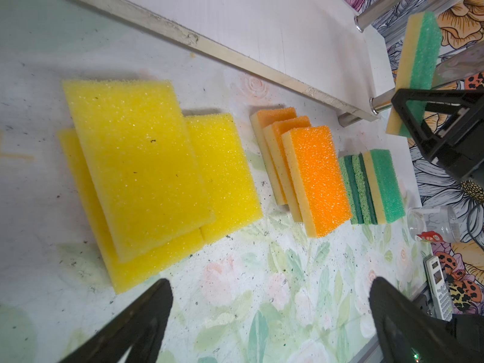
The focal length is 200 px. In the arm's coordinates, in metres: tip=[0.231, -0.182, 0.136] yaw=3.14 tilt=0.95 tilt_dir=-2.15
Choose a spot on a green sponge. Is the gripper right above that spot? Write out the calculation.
Green sponge: pixel (387, 198)
Spot straight below the gripper: (188, 267)
Gap right in the image ≈ 0.287 m
Gap up in the image ≈ 0.080 m
Image right, in the arm's axes = (cos(yaw), sin(yaw)) = (cos(3.14), sin(3.14)) = (-1.000, 0.002)
Image up, in the arm's axes = (-sin(yaw), cos(yaw)) = (-0.002, -1.000)
Move = gap right × image right + gap up × image up = 0.287 × (-1.000, 0.002) + 0.080 × (-0.002, -1.000) = (-0.287, -0.079) m
New position = tip + move = (0.231, -0.182) + (-0.287, -0.079) = (-0.056, -0.261) m
Length of the move = √((-0.287)² + (-0.079)²) = 0.298 m
Lined up (within 0.02 m)? 0.298 ≥ 0.02, so no
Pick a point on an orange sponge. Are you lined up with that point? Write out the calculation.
Orange sponge: pixel (308, 144)
Spot straight below the gripper: (188, 267)
Gap right in the image ≈ 0.101 m
Gap up in the image ≈ 0.119 m
Image right, in the arm's axes = (cos(yaw), sin(yaw)) = (cos(3.14), sin(3.14)) = (-1.000, 0.002)
Image up, in the arm's axes = (-sin(yaw), cos(yaw)) = (-0.002, -1.000)
Move = gap right × image right + gap up × image up = 0.101 × (-1.000, 0.002) + 0.119 × (-0.002, -1.000) = (-0.101, -0.119) m
New position = tip + move = (0.231, -0.182) + (-0.101, -0.119) = (0.130, -0.301) m
Length of the move = √((-0.101)² + (-0.119)²) = 0.156 m
Lined up (within 0.02 m)? 0.156 ≥ 0.02, so no
